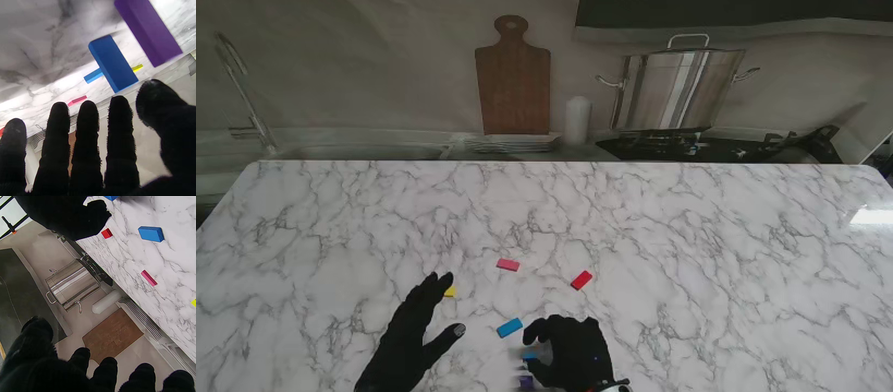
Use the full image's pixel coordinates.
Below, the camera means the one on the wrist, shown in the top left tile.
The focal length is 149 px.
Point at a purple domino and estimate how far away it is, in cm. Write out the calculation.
Pixel: (148, 31)
Edge pixels: (134, 35), (161, 18)
Apparent size = √((161 − 134)² + (35 − 18)²) = 32 px
Physical size ≈ 1.7 cm
Depth = focal length × physical size / apparent size = 149 × 1.7 / 32 = 7.9 cm
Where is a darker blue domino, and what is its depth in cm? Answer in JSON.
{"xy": [113, 62], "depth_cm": 11.1}
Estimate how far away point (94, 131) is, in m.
0.110
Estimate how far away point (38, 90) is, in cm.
15.3
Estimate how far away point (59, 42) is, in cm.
9.4
